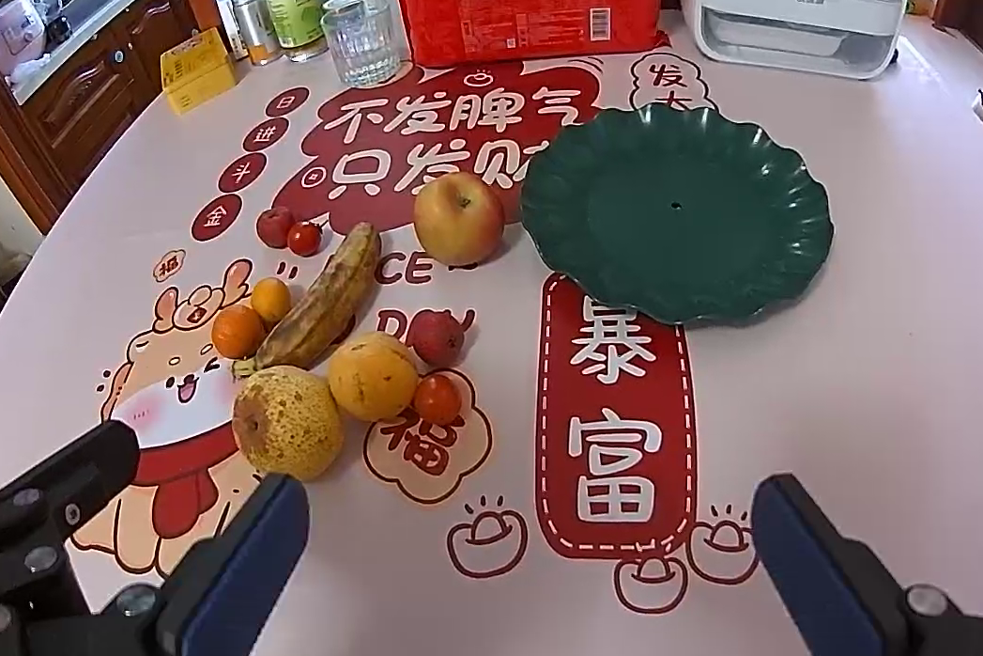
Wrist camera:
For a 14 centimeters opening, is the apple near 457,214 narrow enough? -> Yes
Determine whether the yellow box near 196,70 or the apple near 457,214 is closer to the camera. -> Going with the apple.
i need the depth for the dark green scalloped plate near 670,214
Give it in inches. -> The dark green scalloped plate near 670,214 sits about 16.9 inches away.
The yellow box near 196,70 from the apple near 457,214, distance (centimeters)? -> 53.8 centimeters or so.
